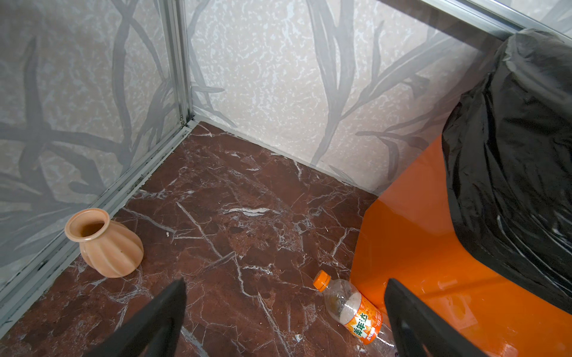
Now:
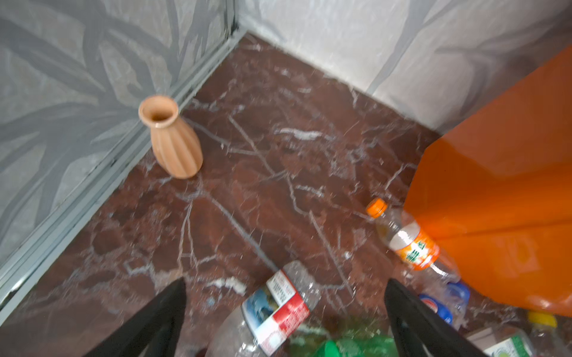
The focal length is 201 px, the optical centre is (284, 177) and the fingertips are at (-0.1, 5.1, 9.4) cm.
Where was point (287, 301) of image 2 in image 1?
out of view
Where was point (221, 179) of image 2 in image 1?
[163, 272]
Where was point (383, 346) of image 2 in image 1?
out of view
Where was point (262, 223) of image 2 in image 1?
[206, 316]
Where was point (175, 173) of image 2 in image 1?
[109, 275]
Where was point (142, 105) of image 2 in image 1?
[71, 220]
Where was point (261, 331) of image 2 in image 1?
out of view
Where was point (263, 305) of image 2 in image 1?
out of view
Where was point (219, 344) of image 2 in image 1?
out of view
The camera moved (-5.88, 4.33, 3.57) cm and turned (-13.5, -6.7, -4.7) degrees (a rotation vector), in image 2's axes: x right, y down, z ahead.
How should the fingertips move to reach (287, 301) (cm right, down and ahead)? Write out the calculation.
Same point in image 1: out of view, so can't triangulate
Estimated depth: about 23.5 cm
Right of the camera: about 0.3 cm
Down from the camera: about 13.6 cm
Offset = (right, down, depth) - fingertips = (0.3, 13.6, 23.5) - (-0.1, 5.1, 9.4) = (0.4, 8.5, 14.1) cm
Between the fingers? no
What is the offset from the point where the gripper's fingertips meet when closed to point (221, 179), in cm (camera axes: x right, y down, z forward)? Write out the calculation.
Same point in image 1: (163, 272)
Lens distortion: small, but non-square pixels can throw off triangulation
Estimated depth: about 33.8 cm
Right of the camera = (x - centre x) * depth / focal length = (221 - 284) * 33.8 / 201 = -10.6 cm
Down from the camera = (y - centre y) * depth / focal length = (179 - 177) * 33.8 / 201 = 0.3 cm
Offset = (right, down, depth) - fingertips = (-10.6, 0.3, 33.8) - (-0.1, 5.1, 9.4) = (-10.5, -4.8, 24.4) cm
Between the fingers? no
